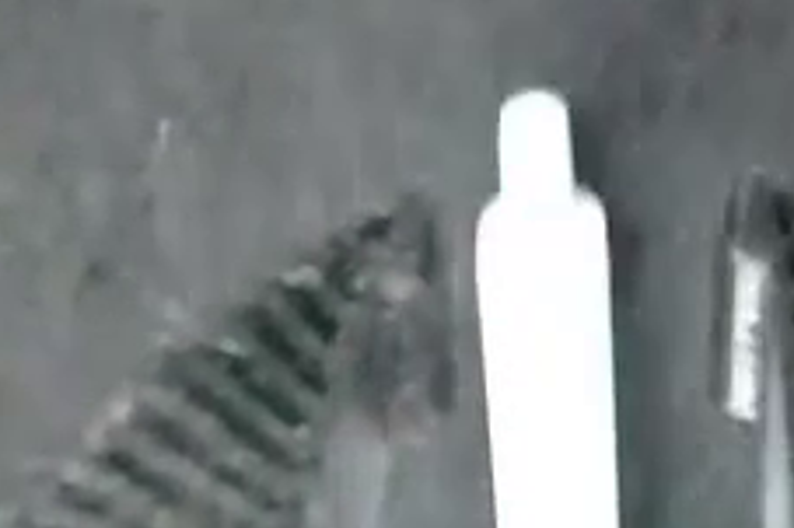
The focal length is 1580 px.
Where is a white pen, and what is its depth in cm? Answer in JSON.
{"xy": [554, 438], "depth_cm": 12.8}
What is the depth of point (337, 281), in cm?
11.3
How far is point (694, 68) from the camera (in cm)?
13.2
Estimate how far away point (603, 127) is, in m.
0.134
